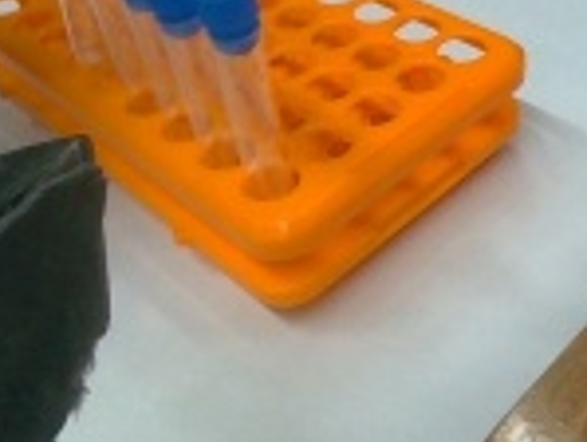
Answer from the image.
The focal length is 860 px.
What distance is the point at (100, 5) from the camera at? Tell me briefly.
Answer:
It's 11.0 inches away.
The point at (72, 171) — depth? Tell me briefly.
Answer:
About 3.4 inches from the camera.
Give me the range from the camera to the point at (325, 199). Tell me briefly.
Answer:
It's 10.2 inches away.
In this image, is the point at (372, 45) over 5 inches away from the camera?
Answer:
yep
Relative to the camera, is the point at (13, 207) farther off than the point at (139, 112)?
Answer:
nope
please estimate depth for the point at (210, 286)
Tell me briefly.
Answer:
Maybe 12.1 inches.
